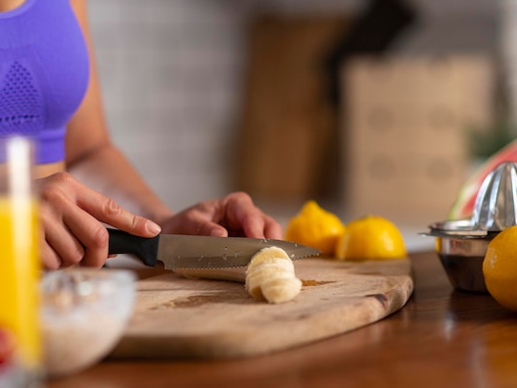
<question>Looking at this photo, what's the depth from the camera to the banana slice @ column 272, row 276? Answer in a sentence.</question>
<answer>From where the picture was taken, the banana slice @ column 272, row 276 is about 116.4 centimetres away.</answer>
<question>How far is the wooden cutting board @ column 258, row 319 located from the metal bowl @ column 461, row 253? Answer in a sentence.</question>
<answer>The vector from the wooden cutting board @ column 258, row 319 to the metal bowl @ column 461, row 253 has a length of 25.2 centimetres.</answer>
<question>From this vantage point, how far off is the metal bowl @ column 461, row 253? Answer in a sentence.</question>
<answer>In camera coordinates, the metal bowl @ column 461, row 253 has a depth of 127.4 centimetres.</answer>
